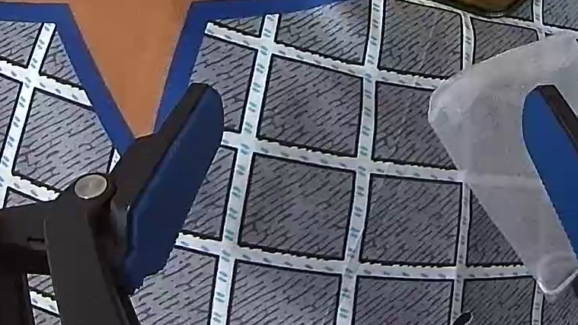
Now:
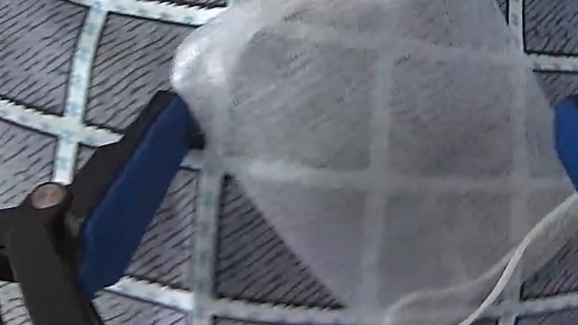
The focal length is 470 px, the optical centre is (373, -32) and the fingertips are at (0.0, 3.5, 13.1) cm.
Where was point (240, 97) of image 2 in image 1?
[473, 137]
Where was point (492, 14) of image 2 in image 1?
out of view
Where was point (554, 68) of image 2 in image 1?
out of view
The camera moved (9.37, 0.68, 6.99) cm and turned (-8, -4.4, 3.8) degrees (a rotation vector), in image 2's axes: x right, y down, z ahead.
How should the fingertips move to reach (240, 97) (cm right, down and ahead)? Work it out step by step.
Same point in image 1: (473, 137)
Lens distortion: significant, but it mostly cancels in the depth
With the camera's turn undone = (473, 137) rotated by (8, 4.4, -3.8) degrees = (516, 61)
Disparity in x = 516 − 240 = 276 px
Pixels from centre = 516 − 373 = 143 px
Depth = (focal length × move right − pixels from centre × move ahead) ÷ disparity = (470 × 9.37 − 143 × 6.99) ÷ 276 = (4403.9 − 999.57) ÷ 276 = 3404.33 ÷ 276 = 12.3 cm
Right of the camera ≈ -3.7 cm
Down from the camera ≈ 3.6 cm
Offset = (right, down, depth) − fingertips = (-3.7, 3.6, 12.3) − (0.0, 3.5, 13.1) = (-3.7, 0.1, -0.8) cm
Between the fingers? maybe
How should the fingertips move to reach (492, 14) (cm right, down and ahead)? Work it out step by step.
Same point in image 1: out of view, so can't triangulate
Depth by eye ≈ 14.4 cm
Right of the camera = (x − centre x) × depth ÷ focal length = (492 − 373) × 14.4 ÷ 470 = 3.6 cm
Down from the camera = (y − centre y) × depth ÷ focal length = (14 − (-32)) × 14.4 ÷ 470 = 1.4 cm
Offset = (right, down, depth) − fingertips = (3.6, 1.4, 14.4) − (0.0, 3.5, 13.1) = (3.6, -2.1, 1.3) cm
Between the fingers? no
